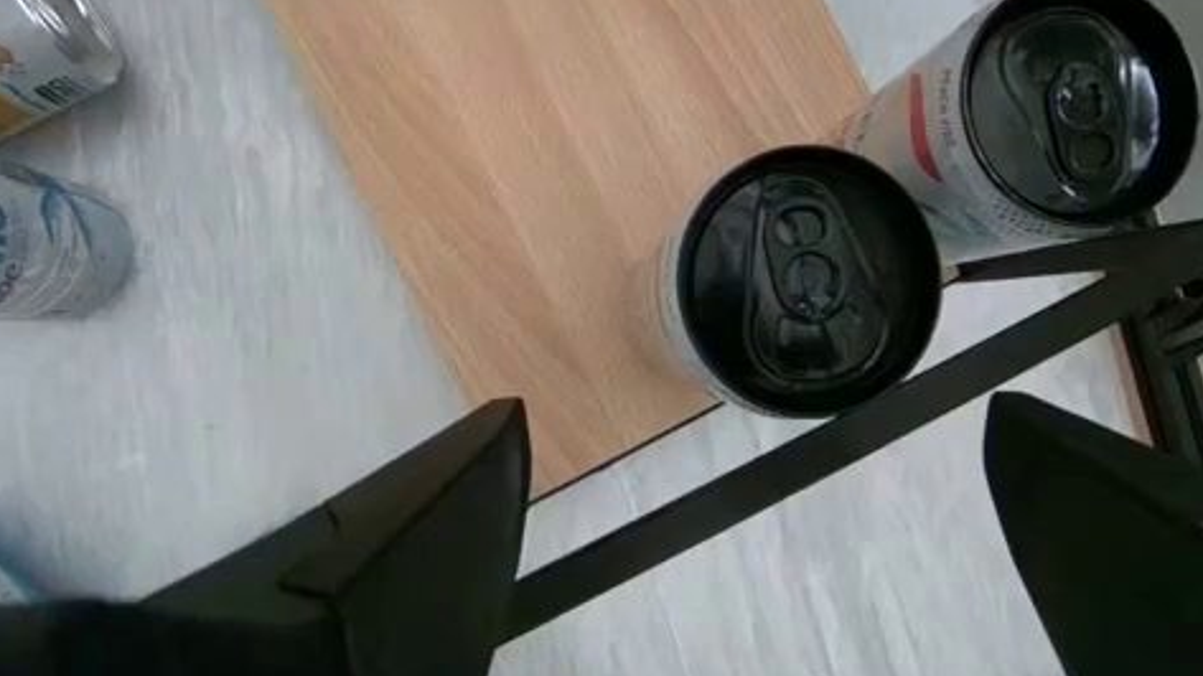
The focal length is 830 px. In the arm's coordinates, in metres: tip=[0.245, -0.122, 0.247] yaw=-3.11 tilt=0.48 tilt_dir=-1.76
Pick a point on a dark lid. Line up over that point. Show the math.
Dark lid: pixel (1069, 97)
Going straight down, the gripper lands at: (642, 414)
Error right in the picture ≈ 0.079 m
Error up in the picture ≈ 0.070 m
Picture right, in the arm's axes = (cos(yaw), sin(yaw)) = (cos(-3.11), sin(-3.11)) = (-1.000, -0.032)
Picture up, in the arm's axes = (-sin(yaw), cos(yaw)) = (0.032, -1.000)
Move = error right × picture right + error up × picture up = 0.079 × (-1.000, -0.032) + 0.070 × (0.032, -1.000) = (-0.077, -0.073) m
New position = tip + move = (0.245, -0.122) + (-0.077, -0.073) = (0.168, -0.195) m
Distance to move = √((-0.077)² + (-0.073)²) = 0.106 m
Lined up already (within 0.02 m)? 0.106 ≥ 0.02, so no
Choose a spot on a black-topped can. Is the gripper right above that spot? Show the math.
Black-topped can: pixel (802, 285)
Going straight down, the gripper lands at: (642, 414)
Error right in the picture ≈ 0.021 m
Error up in the picture ≈ 0.029 m
Picture right, in the arm's axes = (cos(yaw), sin(yaw)) = (cos(-3.11), sin(-3.11)) = (-1.000, -0.032)
Picture up, in the arm's axes = (-sin(yaw), cos(yaw)) = (0.032, -1.000)
Move = error right × picture right + error up × picture up = 0.021 × (-1.000, -0.032) + 0.029 × (0.032, -1.000) = (-0.020, -0.030) m
New position = tip + move = (0.245, -0.122) + (-0.020, -0.030) = (0.225, -0.152) m
Distance to move = √((-0.020)² + (-0.030)²) = 0.036 m
Lined up (within 0.02 m)? 0.036 ≥ 0.02, so no
